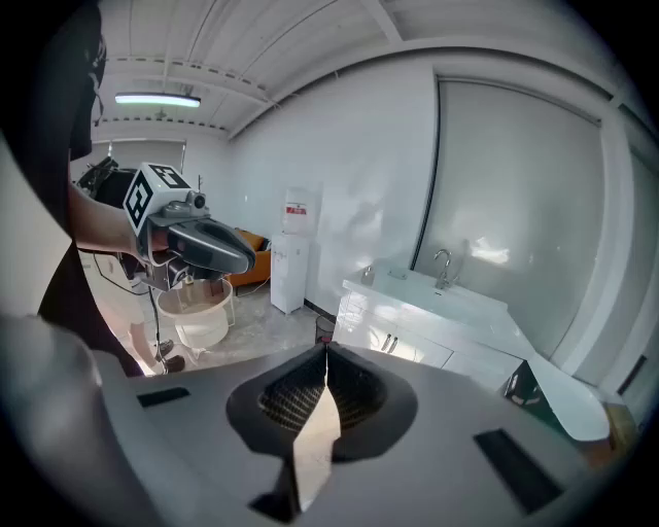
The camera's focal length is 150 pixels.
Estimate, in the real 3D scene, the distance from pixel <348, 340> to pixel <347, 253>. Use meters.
roughly 0.710 m
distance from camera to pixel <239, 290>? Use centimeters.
roughly 183.2 cm
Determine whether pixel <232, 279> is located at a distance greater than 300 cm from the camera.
nope
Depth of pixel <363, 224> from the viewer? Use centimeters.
roughly 118.6 cm
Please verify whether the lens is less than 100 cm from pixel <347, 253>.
nope
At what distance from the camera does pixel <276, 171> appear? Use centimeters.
roughly 177.5 cm
